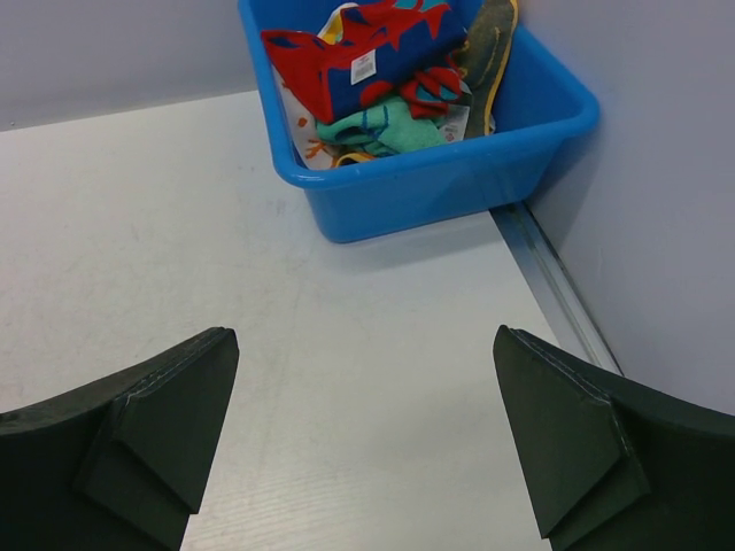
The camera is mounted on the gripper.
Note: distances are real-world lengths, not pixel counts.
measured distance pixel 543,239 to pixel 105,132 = 593 mm
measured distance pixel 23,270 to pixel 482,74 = 552 mm
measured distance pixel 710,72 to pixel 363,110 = 300 mm
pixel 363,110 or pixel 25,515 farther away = Pixel 363,110
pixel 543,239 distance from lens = 521 mm
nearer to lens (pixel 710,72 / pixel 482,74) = Pixel 710,72
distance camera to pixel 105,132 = 616 mm
